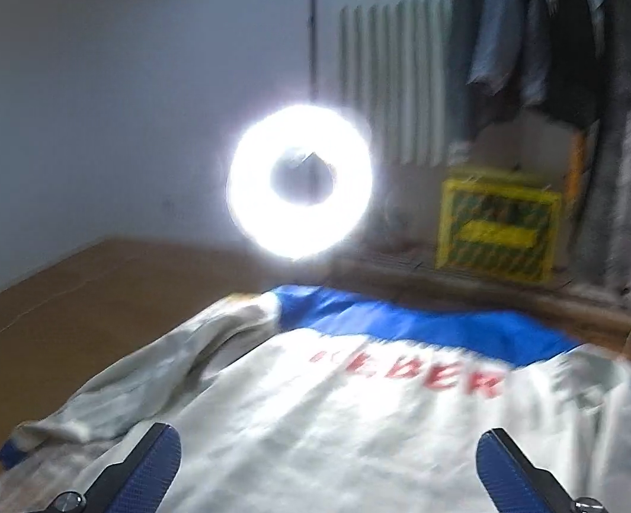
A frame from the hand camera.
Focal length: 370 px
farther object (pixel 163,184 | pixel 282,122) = pixel 163,184
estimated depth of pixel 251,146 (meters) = 0.699
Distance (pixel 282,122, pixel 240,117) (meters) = 1.051
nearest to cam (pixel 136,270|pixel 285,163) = pixel 285,163
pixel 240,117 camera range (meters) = 1.620
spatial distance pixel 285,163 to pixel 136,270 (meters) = 1.381
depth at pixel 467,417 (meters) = 0.357
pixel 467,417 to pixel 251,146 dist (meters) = 0.606
